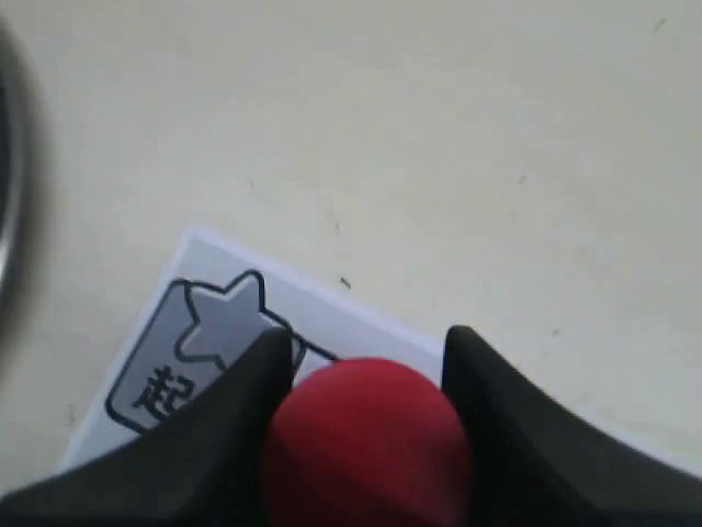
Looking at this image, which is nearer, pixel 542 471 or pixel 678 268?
pixel 542 471

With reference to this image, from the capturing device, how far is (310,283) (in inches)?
7.62

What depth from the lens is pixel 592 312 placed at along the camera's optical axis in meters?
0.19

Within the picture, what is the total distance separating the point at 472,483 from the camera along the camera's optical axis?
3.62 inches

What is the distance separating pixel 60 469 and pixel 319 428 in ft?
0.44

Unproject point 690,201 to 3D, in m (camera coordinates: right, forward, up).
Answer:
(0.125, 0.201, 0.015)

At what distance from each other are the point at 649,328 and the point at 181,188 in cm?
17.5

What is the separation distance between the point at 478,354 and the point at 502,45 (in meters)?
0.15

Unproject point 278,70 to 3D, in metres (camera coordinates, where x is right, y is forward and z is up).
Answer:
(-0.028, 0.213, 0.067)

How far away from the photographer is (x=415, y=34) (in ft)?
0.71

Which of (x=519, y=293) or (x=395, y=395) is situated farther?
(x=519, y=293)

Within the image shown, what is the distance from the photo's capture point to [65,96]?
0.689 feet

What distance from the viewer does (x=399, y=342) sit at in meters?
0.19

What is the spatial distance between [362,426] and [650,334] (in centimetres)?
14.3

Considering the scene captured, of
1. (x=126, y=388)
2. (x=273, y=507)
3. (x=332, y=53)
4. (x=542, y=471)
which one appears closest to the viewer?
(x=542, y=471)

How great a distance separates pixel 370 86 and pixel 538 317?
107 mm

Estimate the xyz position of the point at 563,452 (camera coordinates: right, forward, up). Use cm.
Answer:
(2.7, 6.8, -2.6)

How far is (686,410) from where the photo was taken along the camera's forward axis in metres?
0.18

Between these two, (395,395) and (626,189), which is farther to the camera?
(626,189)

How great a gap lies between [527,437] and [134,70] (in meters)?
0.20

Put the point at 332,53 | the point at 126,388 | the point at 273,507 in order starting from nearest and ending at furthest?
1. the point at 273,507
2. the point at 126,388
3. the point at 332,53

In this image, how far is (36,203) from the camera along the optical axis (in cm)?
20.0

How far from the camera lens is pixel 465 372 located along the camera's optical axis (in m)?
0.10
